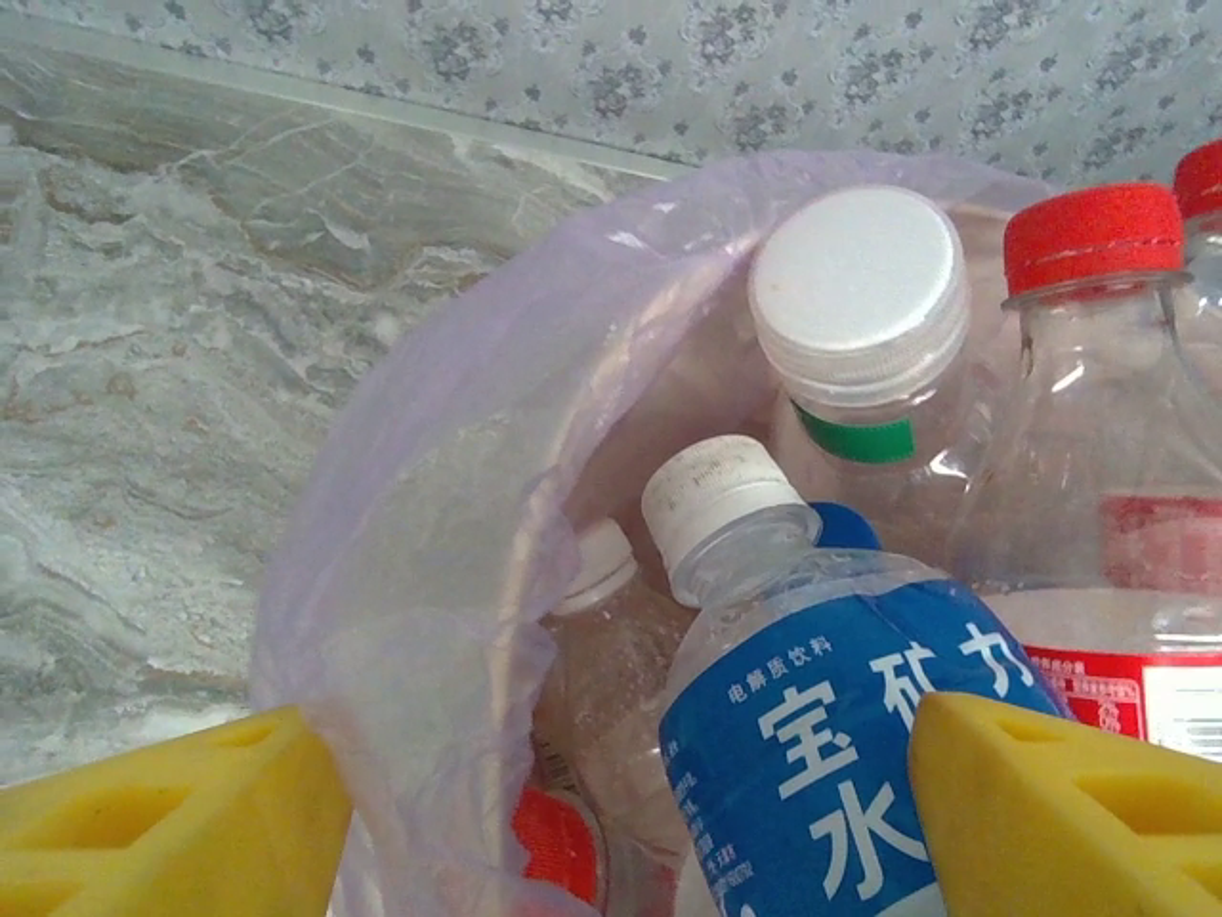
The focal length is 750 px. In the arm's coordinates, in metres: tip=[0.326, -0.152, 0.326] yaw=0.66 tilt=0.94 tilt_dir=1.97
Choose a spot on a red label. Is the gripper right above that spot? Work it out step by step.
Red label: pixel (1159, 539)
Where the gripper would land: (418, 801)
Gap right in the picture ~ 0.093 m
Gap up in the picture ~ 0.034 m
Picture right, in the arm's axes = (cos(yaw), sin(yaw)) = (cos(0.66), sin(0.66)) = (0.790, 0.613)
Picture up, in the arm's axes = (-sin(yaw), cos(yaw)) = (-0.613, 0.790)
Move = gap right * picture right + gap up * picture up = 0.093 * (0.790, 0.613) + 0.034 * (-0.613, 0.790) = (0.053, 0.084) m
New position = tip + move = (0.326, -0.152) + (0.053, 0.084) = (0.379, -0.068) m
Length of the move = sqrt(0.053**2 + 0.084**2) = 0.099 m
Lined up (within 0.02 m)? 0.099 >= 0.02, so no
